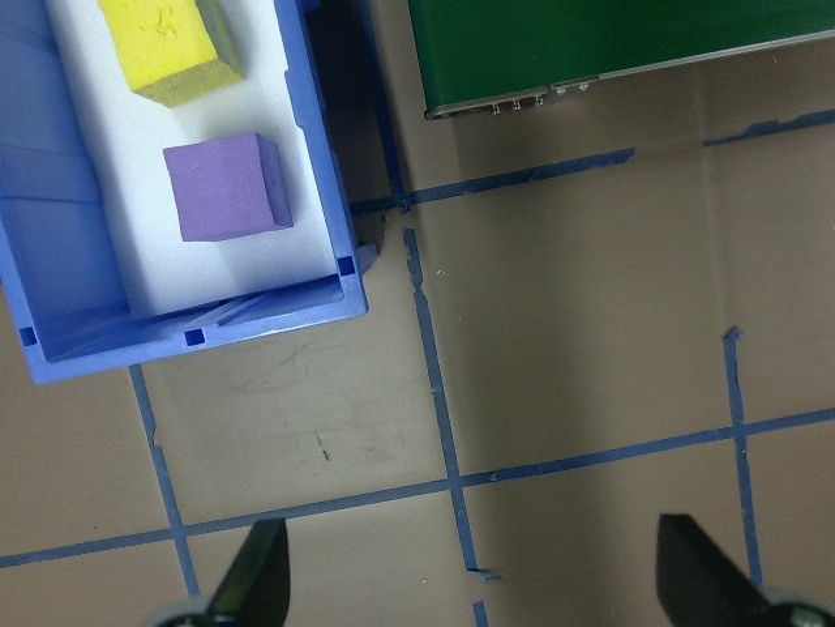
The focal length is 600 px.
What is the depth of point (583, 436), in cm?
50.2
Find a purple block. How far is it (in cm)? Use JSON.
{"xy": [227, 182], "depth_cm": 39.7}
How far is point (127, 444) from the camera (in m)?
0.51
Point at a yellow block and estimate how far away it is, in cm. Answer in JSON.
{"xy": [175, 51], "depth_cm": 38.4}
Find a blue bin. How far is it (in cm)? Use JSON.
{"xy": [59, 271], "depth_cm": 39.5}
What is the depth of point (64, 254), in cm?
40.3
